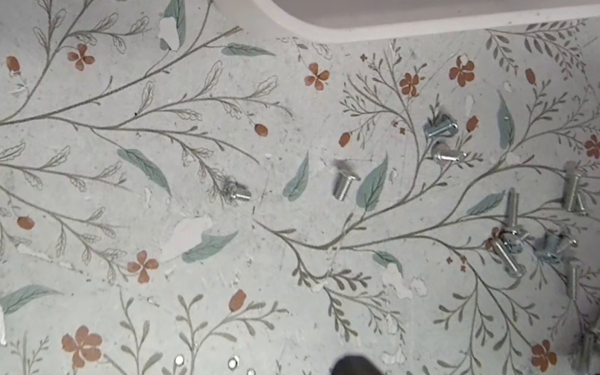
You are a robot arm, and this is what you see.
Between pixel (461, 183) and pixel (255, 368), which is at greater depth? Answer in a sentence.

I think pixel (461, 183).

So how far is pixel (425, 233) from pixel (333, 72) (centimetres)? Answer in a sentence.

They're about 10.2 cm apart.

How far is pixel (292, 239) from where the picture was taken (centimetres)? Answer in a sentence.

It's about 28.7 cm away.

Tell me how far into the scene pixel (425, 233) sits, measured from the camera. (in centimetres) Tell me briefly.

32.5 cm from the camera.

Report the depth value at pixel (333, 72). (in centimetres) Tell me briefly.

About 28.5 cm.

10 cm: is pixel (14, 167) farther than that from the camera? Return a boolean.

true

Guess how far pixel (147, 20) is from the lens. (in centimetres) Tell me briefly.

23.6 cm from the camera.

I'm wondering how far pixel (292, 239) is from pixel (147, 20). (in centimetres) Tell me briefly.

Close to 13.4 cm.

